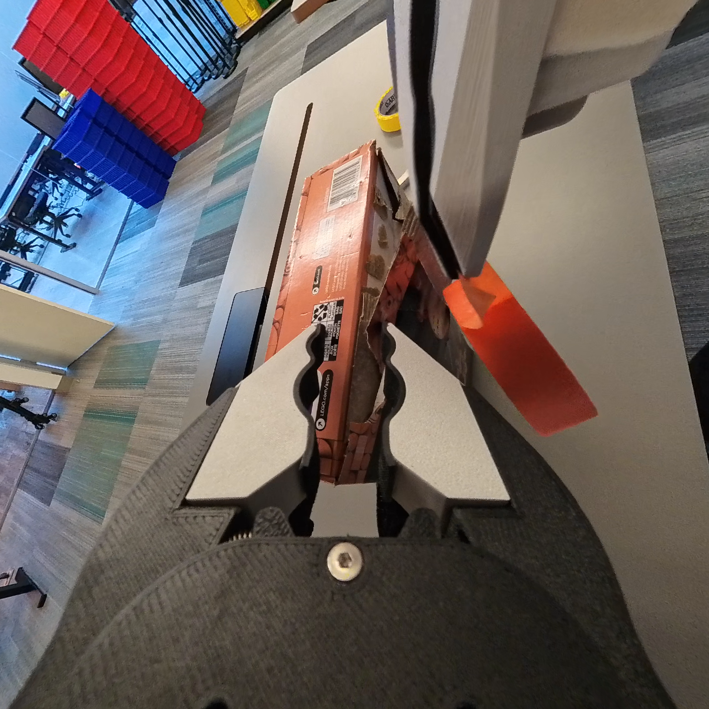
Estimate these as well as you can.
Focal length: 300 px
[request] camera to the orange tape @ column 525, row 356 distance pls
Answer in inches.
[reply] ~4.1 in.
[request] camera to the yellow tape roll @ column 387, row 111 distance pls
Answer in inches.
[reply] ~23.3 in.
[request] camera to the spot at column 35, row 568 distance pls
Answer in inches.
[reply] ~86.9 in.
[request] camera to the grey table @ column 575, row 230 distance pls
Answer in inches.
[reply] ~13.9 in.
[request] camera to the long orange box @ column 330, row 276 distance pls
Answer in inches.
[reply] ~6.4 in.
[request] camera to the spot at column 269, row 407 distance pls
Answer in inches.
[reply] ~3.4 in.
